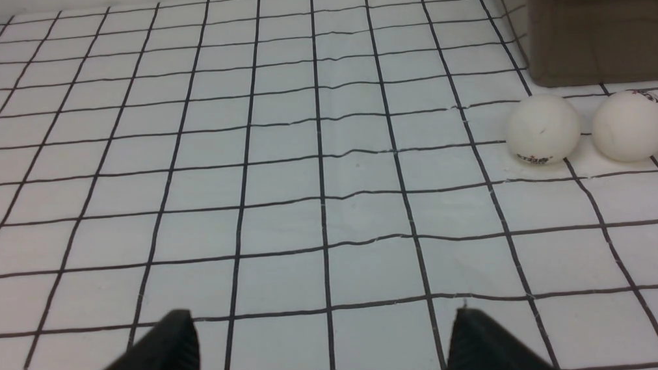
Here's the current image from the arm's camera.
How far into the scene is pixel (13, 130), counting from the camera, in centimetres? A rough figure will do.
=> 41 cm
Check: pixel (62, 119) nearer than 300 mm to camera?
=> No
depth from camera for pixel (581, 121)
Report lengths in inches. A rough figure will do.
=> 15 in
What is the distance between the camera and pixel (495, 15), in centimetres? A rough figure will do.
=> 49 cm
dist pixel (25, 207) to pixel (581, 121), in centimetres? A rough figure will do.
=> 35 cm
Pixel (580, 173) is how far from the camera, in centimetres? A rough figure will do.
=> 34 cm
